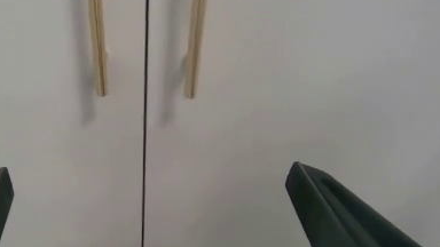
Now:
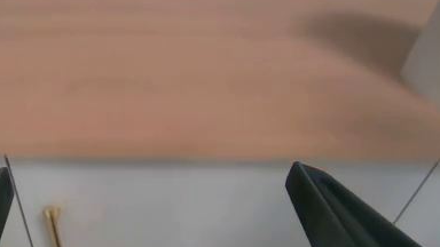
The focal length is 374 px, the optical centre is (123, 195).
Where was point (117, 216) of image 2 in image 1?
out of view
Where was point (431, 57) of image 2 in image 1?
out of view
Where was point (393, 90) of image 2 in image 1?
out of view
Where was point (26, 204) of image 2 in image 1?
out of view
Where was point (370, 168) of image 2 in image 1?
out of view
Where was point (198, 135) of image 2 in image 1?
out of view
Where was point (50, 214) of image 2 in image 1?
out of view
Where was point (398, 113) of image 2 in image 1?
out of view
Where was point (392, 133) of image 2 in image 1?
out of view
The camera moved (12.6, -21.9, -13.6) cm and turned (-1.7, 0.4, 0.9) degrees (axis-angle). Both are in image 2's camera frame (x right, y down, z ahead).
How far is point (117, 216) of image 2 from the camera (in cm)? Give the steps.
Match in image 1: out of view, so can't triangulate
Estimated depth ≈ 39.6 cm
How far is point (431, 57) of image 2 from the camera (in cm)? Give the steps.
Match in image 1: out of view, so can't triangulate
Estimated depth ≈ 34.7 cm
